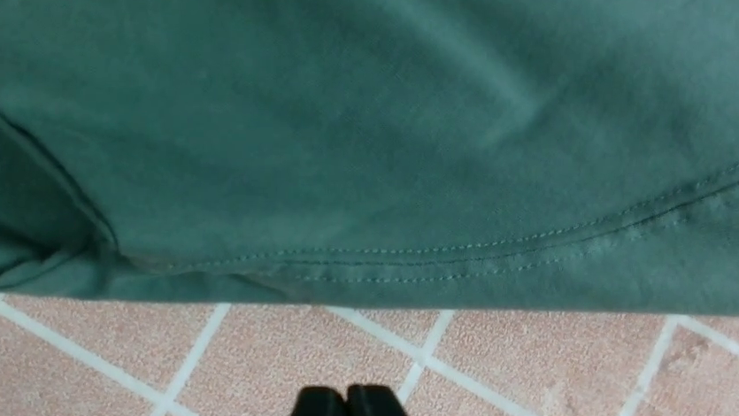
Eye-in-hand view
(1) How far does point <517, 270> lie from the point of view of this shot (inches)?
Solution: 8 in.
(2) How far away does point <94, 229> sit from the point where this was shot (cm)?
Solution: 19 cm.
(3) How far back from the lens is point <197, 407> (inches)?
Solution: 7 in.
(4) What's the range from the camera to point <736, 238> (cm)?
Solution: 21 cm.
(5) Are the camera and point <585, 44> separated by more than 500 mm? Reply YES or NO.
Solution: NO.
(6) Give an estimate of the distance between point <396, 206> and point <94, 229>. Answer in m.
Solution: 0.07 m.
